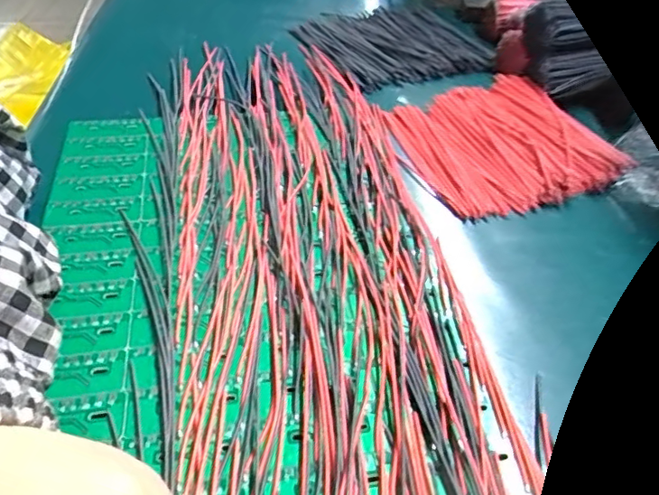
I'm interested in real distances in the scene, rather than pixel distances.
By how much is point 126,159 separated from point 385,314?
0.18 metres

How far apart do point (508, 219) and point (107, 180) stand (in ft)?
0.73

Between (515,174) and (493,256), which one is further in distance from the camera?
(515,174)

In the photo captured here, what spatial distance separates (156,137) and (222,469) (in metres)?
0.21

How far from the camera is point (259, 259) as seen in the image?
0.26 metres

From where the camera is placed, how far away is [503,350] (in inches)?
9.27

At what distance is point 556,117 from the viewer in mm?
345

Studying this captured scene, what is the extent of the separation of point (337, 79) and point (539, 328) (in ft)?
0.78

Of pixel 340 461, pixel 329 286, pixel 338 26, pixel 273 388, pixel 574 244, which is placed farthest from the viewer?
pixel 338 26

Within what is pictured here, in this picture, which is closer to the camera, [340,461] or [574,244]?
[340,461]

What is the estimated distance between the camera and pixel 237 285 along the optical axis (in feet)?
0.82

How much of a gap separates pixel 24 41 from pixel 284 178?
0.81 metres

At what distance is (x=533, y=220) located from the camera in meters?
0.30

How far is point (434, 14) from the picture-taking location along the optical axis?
0.47m

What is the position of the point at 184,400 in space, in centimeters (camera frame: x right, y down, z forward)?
(-5.6, 6.0, 21.0)

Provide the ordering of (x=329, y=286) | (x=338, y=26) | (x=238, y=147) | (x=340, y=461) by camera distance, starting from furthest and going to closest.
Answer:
(x=338, y=26)
(x=238, y=147)
(x=329, y=286)
(x=340, y=461)

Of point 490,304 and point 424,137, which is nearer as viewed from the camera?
point 490,304

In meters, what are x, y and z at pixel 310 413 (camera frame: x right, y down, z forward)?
(-0.007, 0.063, 0.206)

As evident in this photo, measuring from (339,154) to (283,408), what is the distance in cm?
16.8

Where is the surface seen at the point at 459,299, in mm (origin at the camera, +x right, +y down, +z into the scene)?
(60, 24, 249)

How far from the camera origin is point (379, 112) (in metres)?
0.36

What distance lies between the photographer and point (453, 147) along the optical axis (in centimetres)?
33.4

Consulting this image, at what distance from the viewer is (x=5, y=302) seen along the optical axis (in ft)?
0.57
